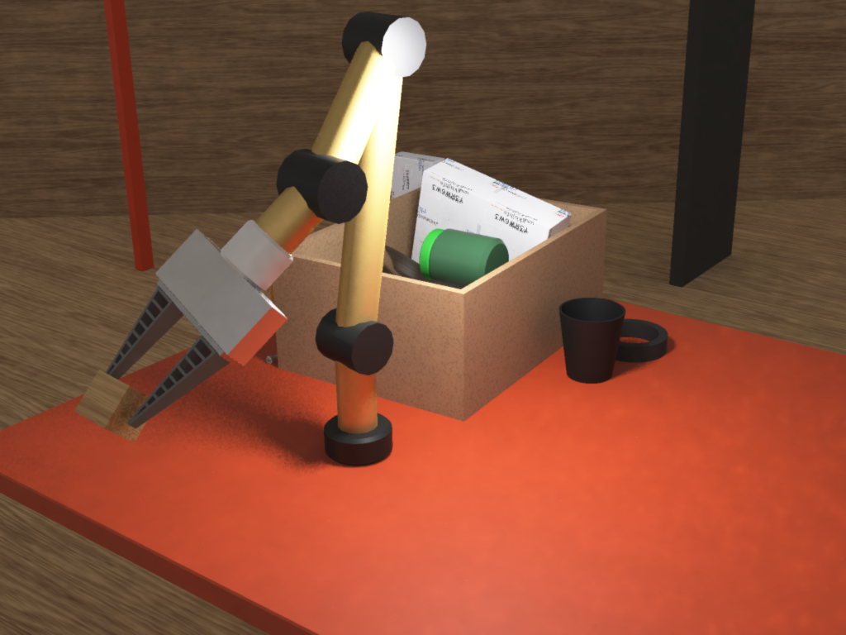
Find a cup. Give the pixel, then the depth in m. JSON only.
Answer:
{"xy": [591, 338], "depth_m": 1.455}

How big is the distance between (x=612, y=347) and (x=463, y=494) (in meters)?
0.347

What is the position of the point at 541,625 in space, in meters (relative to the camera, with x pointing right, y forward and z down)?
(0.108, 1.025, 0.281)

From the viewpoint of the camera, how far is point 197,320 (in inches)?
42.15

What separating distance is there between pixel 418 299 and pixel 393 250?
0.673 feet

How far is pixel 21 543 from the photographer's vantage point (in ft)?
7.569

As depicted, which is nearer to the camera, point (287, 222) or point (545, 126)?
point (287, 222)

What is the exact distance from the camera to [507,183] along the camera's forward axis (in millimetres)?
4426

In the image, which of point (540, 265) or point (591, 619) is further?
point (540, 265)

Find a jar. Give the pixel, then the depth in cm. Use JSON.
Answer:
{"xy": [460, 256], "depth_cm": 144.7}

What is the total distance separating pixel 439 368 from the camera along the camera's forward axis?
4.560 ft

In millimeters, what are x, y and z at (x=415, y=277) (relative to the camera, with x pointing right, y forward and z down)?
(-11, 1558, -56)

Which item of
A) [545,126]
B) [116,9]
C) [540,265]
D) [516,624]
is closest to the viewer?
[516,624]

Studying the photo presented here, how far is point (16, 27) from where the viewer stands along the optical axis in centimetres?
414.1

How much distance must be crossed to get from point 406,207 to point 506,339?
1.182 feet

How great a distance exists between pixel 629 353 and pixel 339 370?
46.6 cm

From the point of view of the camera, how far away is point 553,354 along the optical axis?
5.182ft

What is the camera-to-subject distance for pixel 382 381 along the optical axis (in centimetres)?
144.9

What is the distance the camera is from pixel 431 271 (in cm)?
147.7
